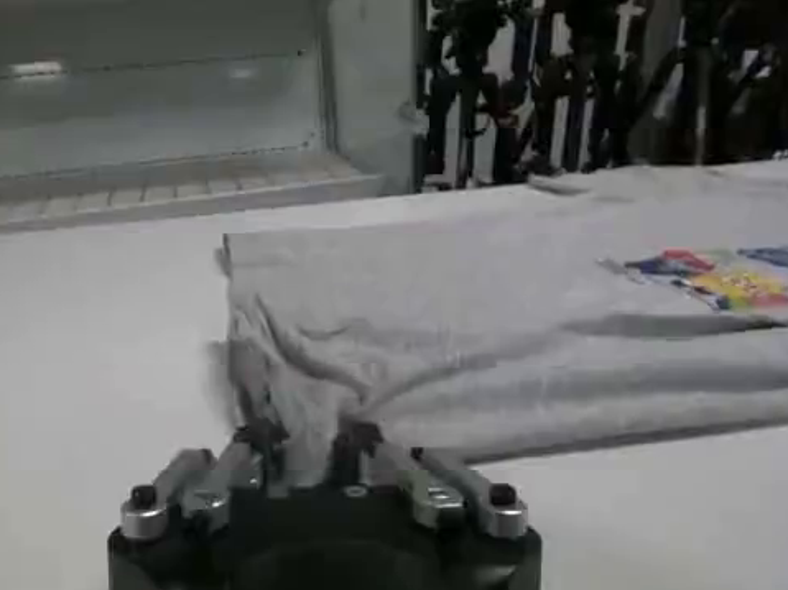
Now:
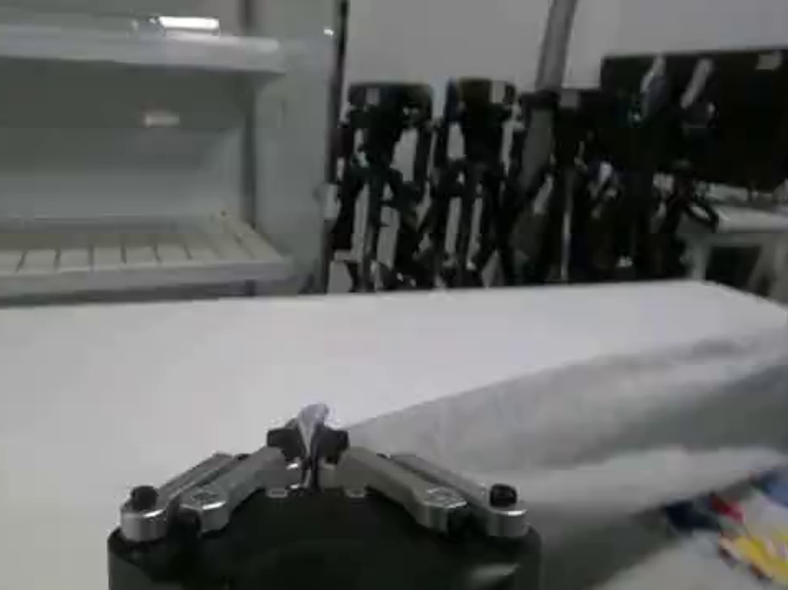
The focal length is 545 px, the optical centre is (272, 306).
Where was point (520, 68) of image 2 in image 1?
out of view
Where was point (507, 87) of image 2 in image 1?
out of view
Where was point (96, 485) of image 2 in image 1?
[188, 357]
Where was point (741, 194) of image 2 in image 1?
out of view
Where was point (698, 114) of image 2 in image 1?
out of view
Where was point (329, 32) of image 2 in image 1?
out of view
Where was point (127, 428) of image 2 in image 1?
[217, 311]
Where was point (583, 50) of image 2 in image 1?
out of view
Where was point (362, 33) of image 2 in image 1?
out of view
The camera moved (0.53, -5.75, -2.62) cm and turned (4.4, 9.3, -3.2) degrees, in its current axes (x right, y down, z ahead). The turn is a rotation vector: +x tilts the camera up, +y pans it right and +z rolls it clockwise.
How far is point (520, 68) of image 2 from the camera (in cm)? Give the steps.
Same point in image 1: out of view, so can't triangulate
Estimated depth ≈ 174.5 cm
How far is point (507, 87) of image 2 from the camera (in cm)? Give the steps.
Same point in image 1: out of view, so can't triangulate
Estimated depth ≈ 125.8 cm
